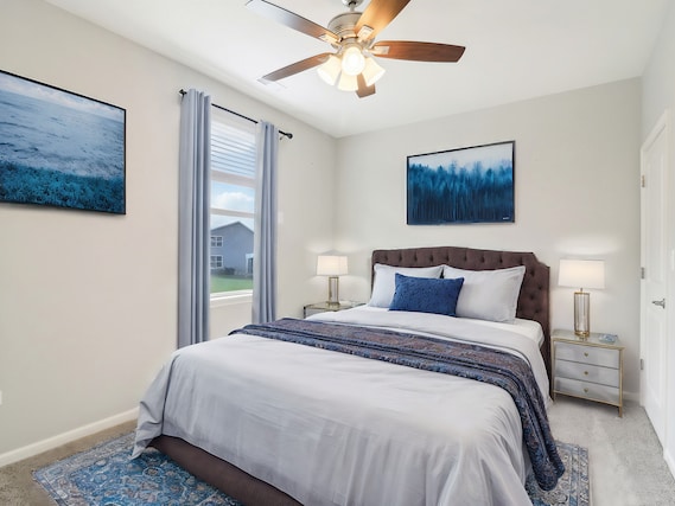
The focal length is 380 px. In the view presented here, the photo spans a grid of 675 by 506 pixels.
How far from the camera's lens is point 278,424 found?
5.36ft

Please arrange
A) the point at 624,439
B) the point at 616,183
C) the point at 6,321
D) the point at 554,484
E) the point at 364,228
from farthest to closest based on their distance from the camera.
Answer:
1. the point at 364,228
2. the point at 616,183
3. the point at 624,439
4. the point at 6,321
5. the point at 554,484

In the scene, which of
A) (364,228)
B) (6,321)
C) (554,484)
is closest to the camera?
(554,484)

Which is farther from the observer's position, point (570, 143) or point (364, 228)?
point (364, 228)

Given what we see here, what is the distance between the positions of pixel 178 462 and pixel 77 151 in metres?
2.04

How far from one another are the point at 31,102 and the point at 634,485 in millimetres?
4046

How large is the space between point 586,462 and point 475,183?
8.49 feet

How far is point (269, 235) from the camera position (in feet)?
12.7

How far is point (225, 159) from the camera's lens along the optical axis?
363cm

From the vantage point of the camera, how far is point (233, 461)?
5.86 ft

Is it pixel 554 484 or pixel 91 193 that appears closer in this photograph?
pixel 554 484

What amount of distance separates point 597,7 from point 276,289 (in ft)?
11.0

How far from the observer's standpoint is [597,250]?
3.41m

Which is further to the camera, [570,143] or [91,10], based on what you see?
[570,143]

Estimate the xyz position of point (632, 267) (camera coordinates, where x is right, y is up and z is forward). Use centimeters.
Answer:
(247, -12, 327)

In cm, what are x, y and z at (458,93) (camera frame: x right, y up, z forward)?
(112, 149, 356)

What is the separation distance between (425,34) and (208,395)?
2.66 meters

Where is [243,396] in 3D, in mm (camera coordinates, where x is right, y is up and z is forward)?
(-449, -685, 1786)

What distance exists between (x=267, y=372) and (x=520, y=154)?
10.7ft

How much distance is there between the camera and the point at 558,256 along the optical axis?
3575mm

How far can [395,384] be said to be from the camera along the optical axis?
1679 mm

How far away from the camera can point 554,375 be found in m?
3.22

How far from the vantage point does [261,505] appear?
164 cm
